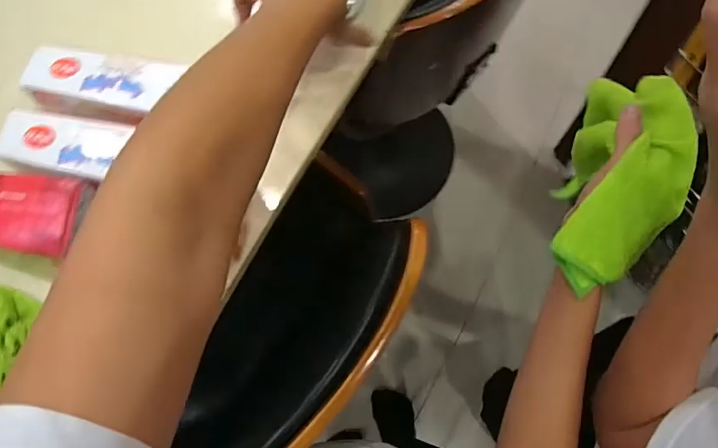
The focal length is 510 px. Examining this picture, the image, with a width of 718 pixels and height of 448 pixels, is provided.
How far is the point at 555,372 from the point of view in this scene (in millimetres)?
347

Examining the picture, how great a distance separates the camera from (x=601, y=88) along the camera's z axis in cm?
41.0

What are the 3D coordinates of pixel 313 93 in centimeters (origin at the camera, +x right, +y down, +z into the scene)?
(-4.7, -13.4, 51.4)

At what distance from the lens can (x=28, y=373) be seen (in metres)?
0.147

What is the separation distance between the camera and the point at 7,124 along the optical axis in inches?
12.20

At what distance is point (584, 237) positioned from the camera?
1.043ft

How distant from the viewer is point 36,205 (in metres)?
0.264

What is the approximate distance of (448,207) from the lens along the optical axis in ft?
4.582

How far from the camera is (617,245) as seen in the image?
31.9cm

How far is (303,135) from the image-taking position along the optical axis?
50.6 cm
